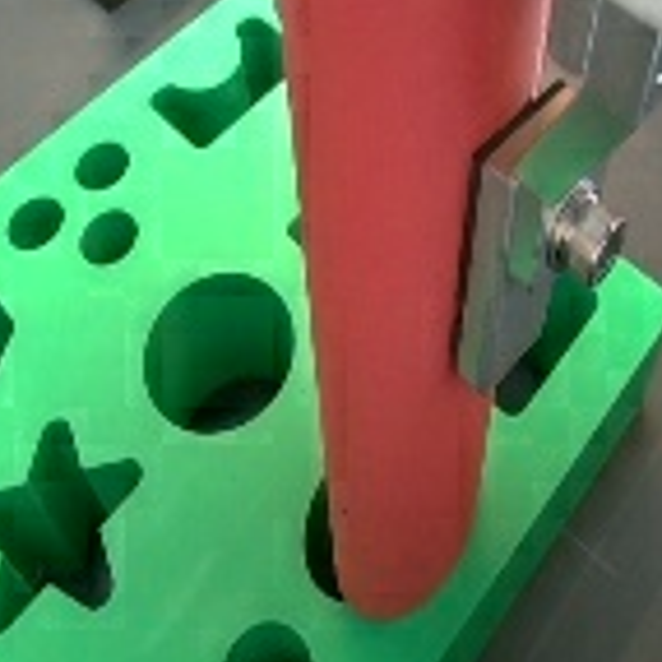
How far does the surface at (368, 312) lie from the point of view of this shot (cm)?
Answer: 12.8
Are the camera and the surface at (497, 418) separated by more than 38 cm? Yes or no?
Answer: No
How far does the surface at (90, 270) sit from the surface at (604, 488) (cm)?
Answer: 20.4
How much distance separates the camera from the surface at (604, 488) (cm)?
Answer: 27.0
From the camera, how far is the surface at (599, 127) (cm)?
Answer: 10.8
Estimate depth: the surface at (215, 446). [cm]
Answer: 23.6
